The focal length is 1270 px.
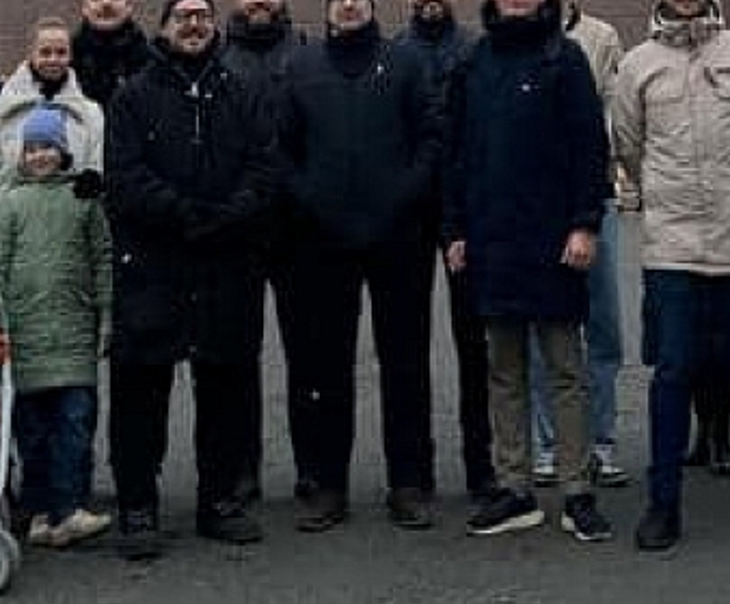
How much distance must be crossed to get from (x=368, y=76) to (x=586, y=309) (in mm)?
1213

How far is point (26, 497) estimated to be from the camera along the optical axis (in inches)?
186

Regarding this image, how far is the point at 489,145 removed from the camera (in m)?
4.51

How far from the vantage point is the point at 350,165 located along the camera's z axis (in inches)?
186

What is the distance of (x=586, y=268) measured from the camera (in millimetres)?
4392

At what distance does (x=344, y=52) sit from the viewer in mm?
4833

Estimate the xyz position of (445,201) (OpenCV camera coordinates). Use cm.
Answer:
(30, -37, 467)

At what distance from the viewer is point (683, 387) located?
4376 mm

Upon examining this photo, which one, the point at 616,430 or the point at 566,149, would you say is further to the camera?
the point at 616,430

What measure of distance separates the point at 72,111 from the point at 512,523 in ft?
7.57

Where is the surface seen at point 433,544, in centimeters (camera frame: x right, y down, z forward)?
(24, 84, 444)

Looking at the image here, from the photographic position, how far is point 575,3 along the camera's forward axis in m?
5.52

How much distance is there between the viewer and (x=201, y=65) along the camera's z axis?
4672mm

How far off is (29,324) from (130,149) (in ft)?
2.42

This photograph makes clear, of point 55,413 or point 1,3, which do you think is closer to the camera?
point 55,413

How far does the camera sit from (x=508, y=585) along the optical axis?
3.98 meters

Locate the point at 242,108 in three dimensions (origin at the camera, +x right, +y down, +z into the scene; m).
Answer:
(-0.45, -0.71, 4.64)

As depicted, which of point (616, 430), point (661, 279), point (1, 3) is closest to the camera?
point (661, 279)

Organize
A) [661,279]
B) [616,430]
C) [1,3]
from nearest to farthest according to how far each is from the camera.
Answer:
[661,279]
[616,430]
[1,3]

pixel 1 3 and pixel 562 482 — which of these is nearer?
pixel 562 482

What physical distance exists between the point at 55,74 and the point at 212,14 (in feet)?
2.34

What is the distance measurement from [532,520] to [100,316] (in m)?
1.76

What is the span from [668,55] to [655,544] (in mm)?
1721
